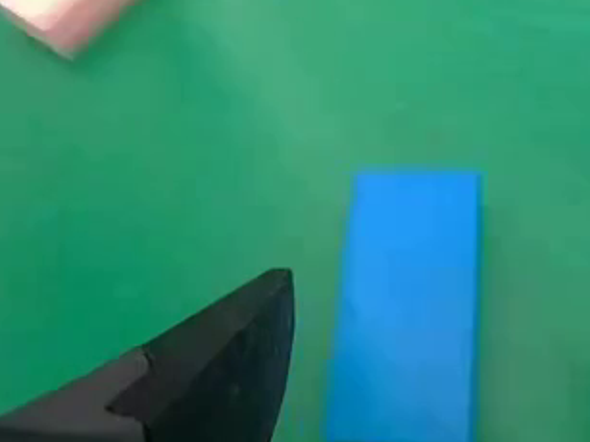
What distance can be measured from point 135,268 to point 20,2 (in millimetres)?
96

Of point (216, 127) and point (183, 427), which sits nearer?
point (183, 427)

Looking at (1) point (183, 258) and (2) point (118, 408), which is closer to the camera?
(2) point (118, 408)

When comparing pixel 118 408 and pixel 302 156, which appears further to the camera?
pixel 302 156

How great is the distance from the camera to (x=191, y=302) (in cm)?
15.7

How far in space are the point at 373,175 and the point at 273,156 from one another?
1.45 inches

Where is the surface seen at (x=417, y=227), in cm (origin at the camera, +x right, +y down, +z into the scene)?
(2.7, 0.1, 13.4)

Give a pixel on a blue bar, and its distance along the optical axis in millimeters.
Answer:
(404, 308), 128 millimeters

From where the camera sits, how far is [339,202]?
0.158 metres

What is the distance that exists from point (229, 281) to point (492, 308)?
6.3cm

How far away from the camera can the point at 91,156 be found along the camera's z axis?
7.26 inches

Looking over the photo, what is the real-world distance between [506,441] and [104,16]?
6.80 inches

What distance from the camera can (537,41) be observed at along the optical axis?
0.164 m

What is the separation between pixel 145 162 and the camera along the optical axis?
0.588 ft

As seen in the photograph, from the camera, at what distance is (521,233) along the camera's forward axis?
5.59 inches

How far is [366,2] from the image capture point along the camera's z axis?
7.32 inches

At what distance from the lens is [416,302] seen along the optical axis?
12.7 cm

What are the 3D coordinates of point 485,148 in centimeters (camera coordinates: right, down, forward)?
(4.9, -1.9, 15.4)
